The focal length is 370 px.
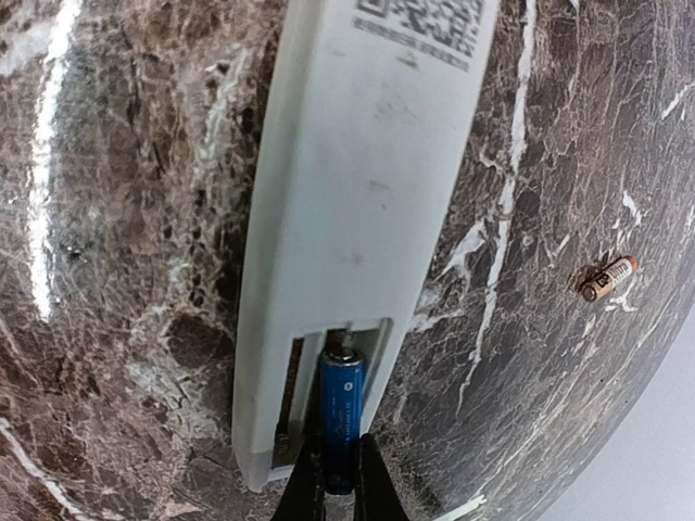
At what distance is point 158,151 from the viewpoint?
0.07 meters

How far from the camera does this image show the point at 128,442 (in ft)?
0.30

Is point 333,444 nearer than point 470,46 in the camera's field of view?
No

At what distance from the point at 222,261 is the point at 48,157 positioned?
4.5 centimetres

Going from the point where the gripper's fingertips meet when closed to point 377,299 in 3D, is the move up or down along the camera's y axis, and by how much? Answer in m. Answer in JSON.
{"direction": "up", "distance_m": 0.044}

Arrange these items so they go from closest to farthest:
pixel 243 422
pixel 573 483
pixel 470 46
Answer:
pixel 470 46, pixel 243 422, pixel 573 483

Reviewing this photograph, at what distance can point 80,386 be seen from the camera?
8.0 cm

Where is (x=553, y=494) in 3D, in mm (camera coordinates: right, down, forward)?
(316, 340, 406)

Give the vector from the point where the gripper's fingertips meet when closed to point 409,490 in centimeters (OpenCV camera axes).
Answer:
(3.9, 7.3, 8.1)

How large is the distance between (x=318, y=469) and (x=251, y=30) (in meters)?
0.10

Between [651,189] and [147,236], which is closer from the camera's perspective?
[147,236]

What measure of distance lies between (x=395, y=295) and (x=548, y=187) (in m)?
0.08

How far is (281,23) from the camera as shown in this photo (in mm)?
64

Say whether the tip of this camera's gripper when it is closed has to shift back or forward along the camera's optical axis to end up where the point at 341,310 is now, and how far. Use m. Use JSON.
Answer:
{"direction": "back", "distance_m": 0.021}

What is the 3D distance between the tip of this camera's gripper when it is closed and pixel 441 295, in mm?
56

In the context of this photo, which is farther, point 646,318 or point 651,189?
point 646,318

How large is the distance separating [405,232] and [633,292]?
22.3cm

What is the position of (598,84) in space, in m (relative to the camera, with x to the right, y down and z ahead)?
(0.098, -0.067, 0.105)

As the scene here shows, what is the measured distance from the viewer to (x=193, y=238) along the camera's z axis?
0.253 feet

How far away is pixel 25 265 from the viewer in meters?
0.06

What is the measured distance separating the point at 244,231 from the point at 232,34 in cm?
4.3

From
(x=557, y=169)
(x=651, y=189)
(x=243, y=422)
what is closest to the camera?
(x=243, y=422)

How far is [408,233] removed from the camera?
7.1 centimetres

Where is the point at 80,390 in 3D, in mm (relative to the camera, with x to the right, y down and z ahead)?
(-69, 35, 80)

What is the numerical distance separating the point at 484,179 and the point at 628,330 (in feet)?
0.74

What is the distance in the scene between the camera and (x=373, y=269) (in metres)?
0.07

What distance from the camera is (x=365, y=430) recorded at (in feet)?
0.33
